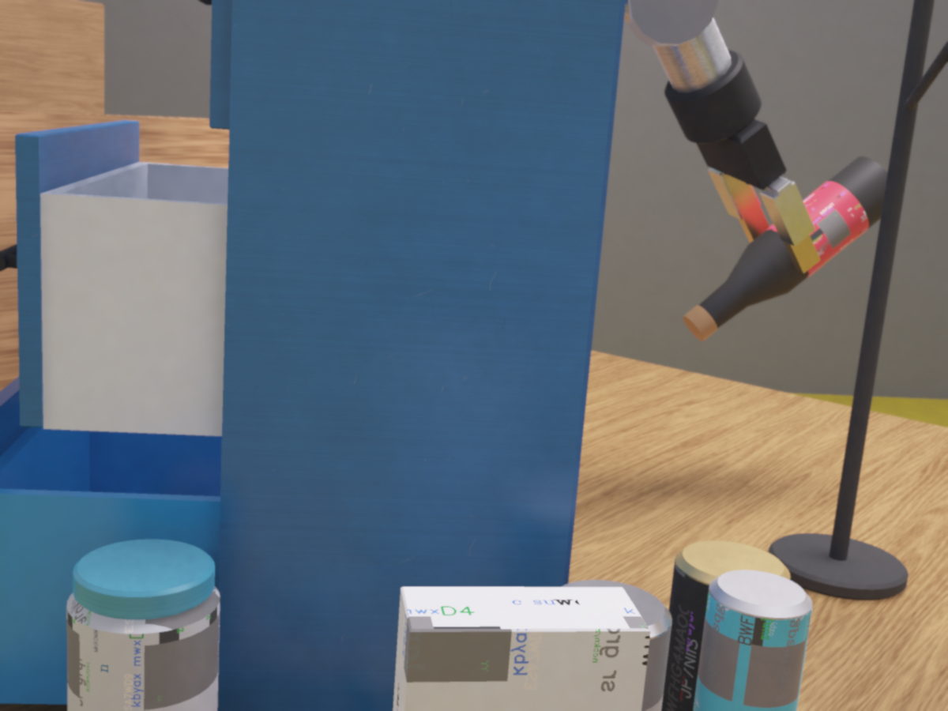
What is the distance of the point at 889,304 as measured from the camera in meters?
4.276

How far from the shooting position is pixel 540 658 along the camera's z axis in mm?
429

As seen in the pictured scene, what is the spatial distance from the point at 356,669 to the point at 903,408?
154.34 inches

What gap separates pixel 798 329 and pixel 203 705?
12.873ft

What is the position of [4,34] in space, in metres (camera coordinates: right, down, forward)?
(-0.972, -0.665, 2.332)

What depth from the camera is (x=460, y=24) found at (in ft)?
1.926

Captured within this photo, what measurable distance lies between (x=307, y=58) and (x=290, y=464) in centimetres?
22.1

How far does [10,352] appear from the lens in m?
1.113

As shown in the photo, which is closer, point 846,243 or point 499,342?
point 499,342

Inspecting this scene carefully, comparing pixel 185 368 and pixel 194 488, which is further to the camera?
pixel 194 488

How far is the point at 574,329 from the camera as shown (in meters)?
0.630

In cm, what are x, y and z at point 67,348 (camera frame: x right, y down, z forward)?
(-22.3, -0.4, 61.8)

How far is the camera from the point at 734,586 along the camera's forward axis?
1.933 ft

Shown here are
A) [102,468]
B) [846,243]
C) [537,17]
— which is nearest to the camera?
[537,17]

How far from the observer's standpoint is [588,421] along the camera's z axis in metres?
1.371

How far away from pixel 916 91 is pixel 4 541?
698 millimetres

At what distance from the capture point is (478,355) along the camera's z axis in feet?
2.063
